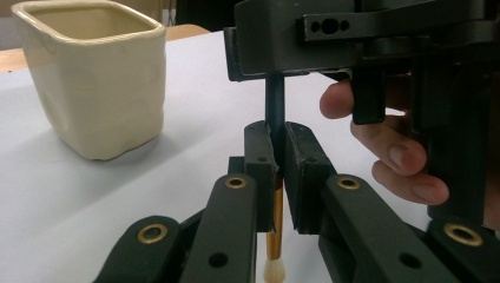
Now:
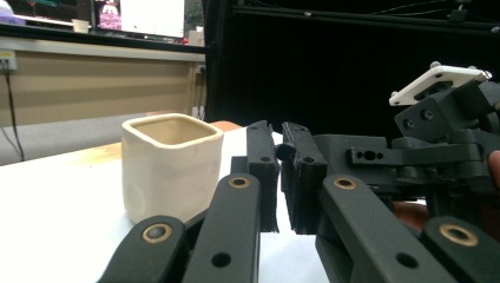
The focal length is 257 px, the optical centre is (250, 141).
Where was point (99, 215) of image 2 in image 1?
[19, 130]
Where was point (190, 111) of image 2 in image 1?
[160, 13]
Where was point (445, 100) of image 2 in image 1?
out of view
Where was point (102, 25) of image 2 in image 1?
out of view
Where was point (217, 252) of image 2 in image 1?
on the gripper
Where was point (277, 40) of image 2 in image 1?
out of view
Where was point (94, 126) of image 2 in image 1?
hidden
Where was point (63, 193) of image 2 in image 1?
out of view
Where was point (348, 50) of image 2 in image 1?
out of view
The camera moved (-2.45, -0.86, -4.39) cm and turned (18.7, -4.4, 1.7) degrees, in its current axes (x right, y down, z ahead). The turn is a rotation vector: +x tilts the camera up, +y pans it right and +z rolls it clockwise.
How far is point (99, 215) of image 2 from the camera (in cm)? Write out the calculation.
In image 1: (19, 130)
Lens distortion: small
Without the rotation = (19, 130) rotated by (-18.7, 4.4, -1.7) degrees = (45, 220)
Disparity in x = 45 - 99 = -54 px
Pixels from centre = 45 - 250 = -205 px
Depth = (focal length * move right - pixels from centre * move ahead) / disparity = (257 * (-2.45) - (-205) * (-4.39)) / (-54) = (-629.65 - 899.95) / (-54) = -1529.6 / (-54) = 28.3 cm
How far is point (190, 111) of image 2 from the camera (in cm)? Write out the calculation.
In image 1: (160, 13)
Lens distortion: small
Without the rotation = (160, 13) rotated by (-18.7, 4.4, -1.7) degrees = (187, 110)
Disparity in x = 187 - 190 = -3 px, too small to triangulate
Depth: about 198.3 cm
